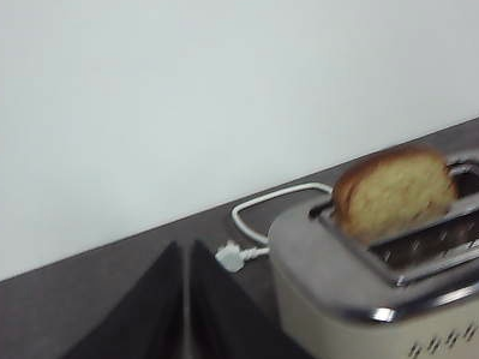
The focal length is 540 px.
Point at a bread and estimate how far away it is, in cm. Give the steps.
Position in the image: (395, 191)
Edges: (335, 214), (447, 169)
Apparent span = √((447 - 335)² + (214 - 169)²) = 121 px
Actual span ≈ 10.0 cm
Distance = focal length · actual span / apparent span = 540 · 10.0 / 121 = 44.6 cm
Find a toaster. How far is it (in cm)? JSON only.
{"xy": [439, 313], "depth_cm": 34.8}
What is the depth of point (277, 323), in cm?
60.8
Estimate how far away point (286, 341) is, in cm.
8.0
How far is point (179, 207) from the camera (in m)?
0.85
